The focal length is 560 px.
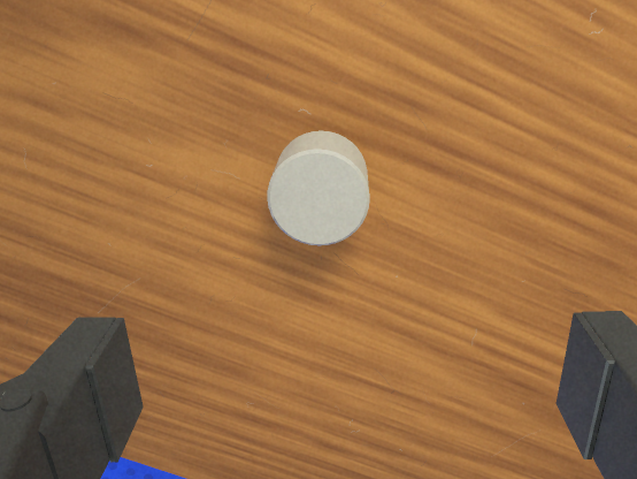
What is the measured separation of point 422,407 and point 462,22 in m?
0.185

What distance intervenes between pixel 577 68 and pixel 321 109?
0.331 feet

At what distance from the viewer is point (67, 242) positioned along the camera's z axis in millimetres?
257

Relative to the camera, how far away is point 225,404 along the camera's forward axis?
0.958ft

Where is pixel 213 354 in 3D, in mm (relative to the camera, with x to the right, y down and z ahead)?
(-52, 57, 279)

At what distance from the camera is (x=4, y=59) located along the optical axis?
0.224 metres

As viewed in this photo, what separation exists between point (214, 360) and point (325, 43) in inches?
6.33

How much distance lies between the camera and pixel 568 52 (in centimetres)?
21.2

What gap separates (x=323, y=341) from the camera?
273 mm

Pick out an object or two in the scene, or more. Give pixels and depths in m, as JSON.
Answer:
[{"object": "cylinder", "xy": [319, 189], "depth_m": 0.208}]

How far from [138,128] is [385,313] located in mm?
137

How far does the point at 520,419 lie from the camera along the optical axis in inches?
11.31

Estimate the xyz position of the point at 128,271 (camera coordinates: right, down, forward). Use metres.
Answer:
(-0.088, 0.015, 0.261)

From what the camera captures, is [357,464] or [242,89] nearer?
[242,89]

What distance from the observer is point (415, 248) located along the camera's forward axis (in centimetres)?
24.9

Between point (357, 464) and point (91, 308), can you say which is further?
point (357, 464)

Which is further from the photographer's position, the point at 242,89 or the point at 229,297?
the point at 229,297

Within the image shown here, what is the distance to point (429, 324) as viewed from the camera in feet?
0.872
